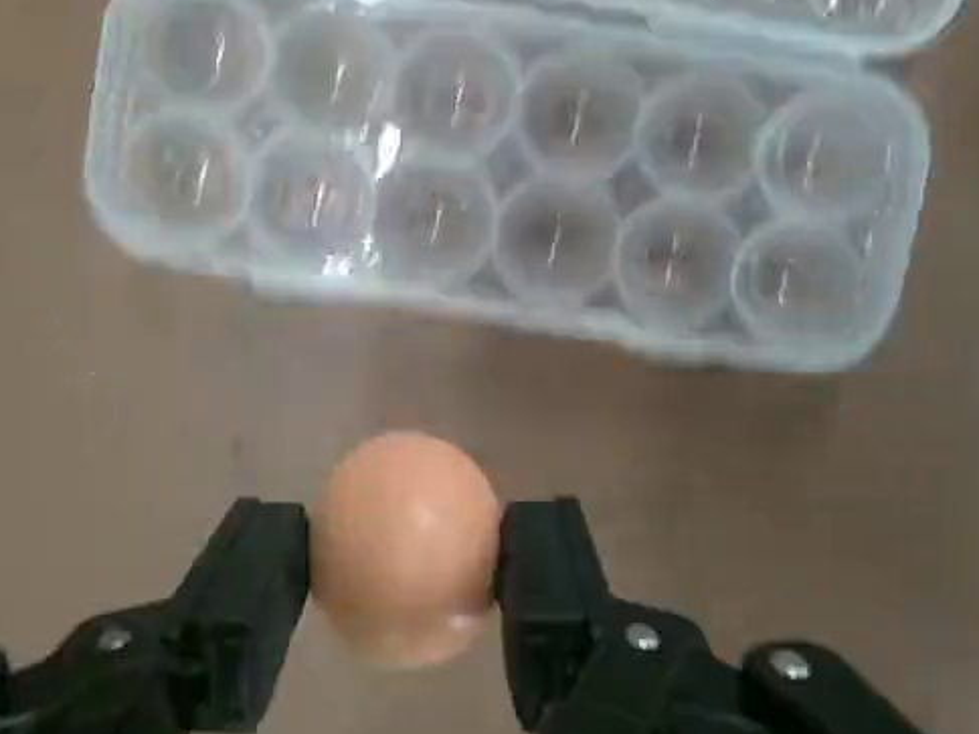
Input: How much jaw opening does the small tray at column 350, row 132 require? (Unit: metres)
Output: 0.114 metres
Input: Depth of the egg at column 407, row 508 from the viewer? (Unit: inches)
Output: 5.0 inches
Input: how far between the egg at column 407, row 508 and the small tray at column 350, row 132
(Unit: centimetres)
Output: 19.5 centimetres
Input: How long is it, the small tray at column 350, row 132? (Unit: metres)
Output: 0.300 metres
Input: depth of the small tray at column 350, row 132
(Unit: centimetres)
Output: 29.5 centimetres
